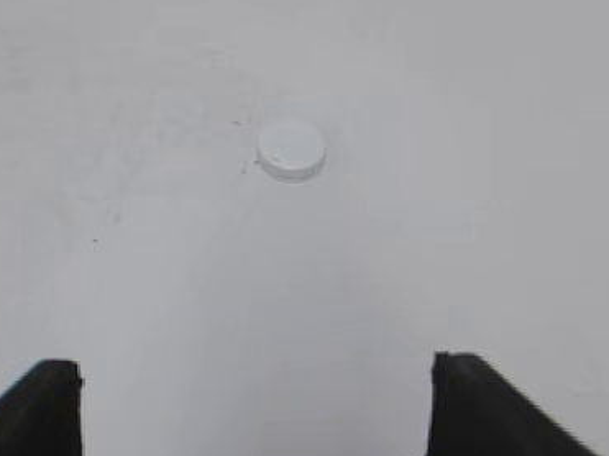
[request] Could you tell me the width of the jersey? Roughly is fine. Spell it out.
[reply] not in view
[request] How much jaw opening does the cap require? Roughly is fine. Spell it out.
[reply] forty millimetres
